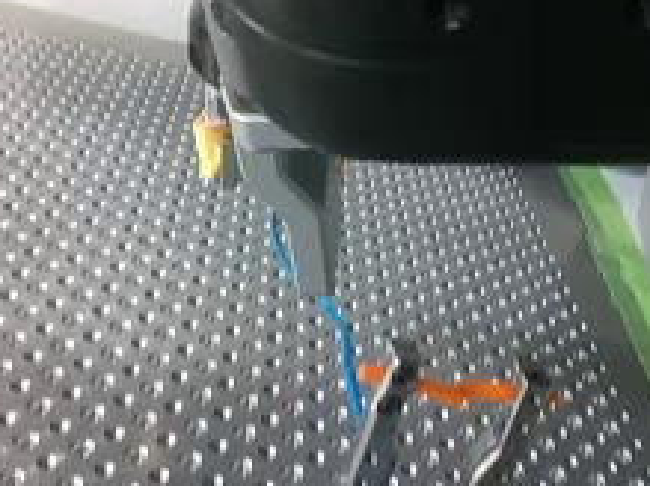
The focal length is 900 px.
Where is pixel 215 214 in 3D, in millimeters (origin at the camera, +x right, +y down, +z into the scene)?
(-63, -17, 536)

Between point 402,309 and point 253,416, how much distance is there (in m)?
0.128

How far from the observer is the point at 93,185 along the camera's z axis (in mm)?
535

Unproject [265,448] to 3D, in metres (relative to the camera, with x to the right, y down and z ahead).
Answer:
(-0.024, 0.085, 0.377)

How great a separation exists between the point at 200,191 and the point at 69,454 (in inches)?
9.18

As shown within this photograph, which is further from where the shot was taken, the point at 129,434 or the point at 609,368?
the point at 609,368

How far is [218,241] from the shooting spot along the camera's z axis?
509 millimetres

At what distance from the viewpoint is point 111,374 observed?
0.396m

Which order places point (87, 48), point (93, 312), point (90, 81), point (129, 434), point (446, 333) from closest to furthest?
1. point (129, 434)
2. point (93, 312)
3. point (446, 333)
4. point (90, 81)
5. point (87, 48)

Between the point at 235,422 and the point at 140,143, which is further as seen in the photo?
the point at 140,143

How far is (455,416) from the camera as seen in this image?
0.418 meters

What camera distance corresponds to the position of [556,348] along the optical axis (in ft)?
1.606

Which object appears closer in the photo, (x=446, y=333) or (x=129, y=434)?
(x=129, y=434)

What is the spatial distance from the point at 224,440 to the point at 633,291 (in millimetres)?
314

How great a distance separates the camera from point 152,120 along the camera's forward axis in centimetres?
63.3

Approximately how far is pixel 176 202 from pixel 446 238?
0.553 ft

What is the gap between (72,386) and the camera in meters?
0.385

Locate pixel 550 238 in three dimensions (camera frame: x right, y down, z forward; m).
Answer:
(0.155, -0.003, 0.610)

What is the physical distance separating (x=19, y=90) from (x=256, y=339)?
28.9cm

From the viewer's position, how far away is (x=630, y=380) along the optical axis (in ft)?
1.566

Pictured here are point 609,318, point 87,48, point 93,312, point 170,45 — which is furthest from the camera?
point 170,45

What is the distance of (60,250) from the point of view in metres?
0.468

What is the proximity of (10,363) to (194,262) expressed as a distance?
0.120 m
